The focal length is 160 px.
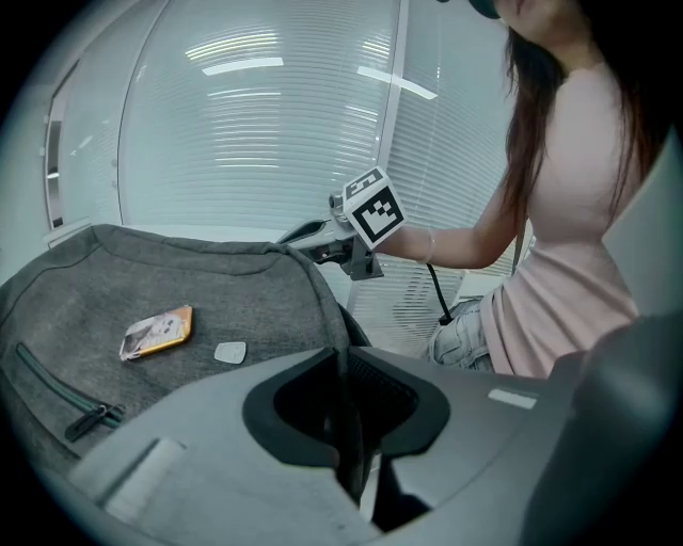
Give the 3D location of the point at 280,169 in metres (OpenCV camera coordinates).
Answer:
(-0.186, -0.314, 0.430)

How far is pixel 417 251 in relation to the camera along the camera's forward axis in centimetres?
25.7

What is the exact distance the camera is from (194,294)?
12.8 centimetres

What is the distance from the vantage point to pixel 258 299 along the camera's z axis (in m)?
0.145

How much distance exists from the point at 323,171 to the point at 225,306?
474 millimetres

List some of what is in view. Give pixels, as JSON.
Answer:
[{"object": "thin dark strap", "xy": [344, 412]}]

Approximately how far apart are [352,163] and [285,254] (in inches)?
16.58

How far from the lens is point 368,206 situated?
0.559 ft

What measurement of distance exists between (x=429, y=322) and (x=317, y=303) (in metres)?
0.860

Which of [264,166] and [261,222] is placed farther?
[261,222]

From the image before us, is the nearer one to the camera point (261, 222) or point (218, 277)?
point (218, 277)

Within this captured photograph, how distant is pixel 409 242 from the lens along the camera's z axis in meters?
0.251

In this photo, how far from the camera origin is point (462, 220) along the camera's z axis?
1.888ft

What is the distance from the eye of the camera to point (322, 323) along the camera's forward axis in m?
0.126

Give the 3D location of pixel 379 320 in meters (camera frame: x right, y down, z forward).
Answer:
(0.183, 0.237, 0.732)

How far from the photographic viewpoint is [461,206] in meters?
0.547

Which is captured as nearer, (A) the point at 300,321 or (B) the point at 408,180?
(A) the point at 300,321

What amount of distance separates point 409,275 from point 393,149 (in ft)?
1.573
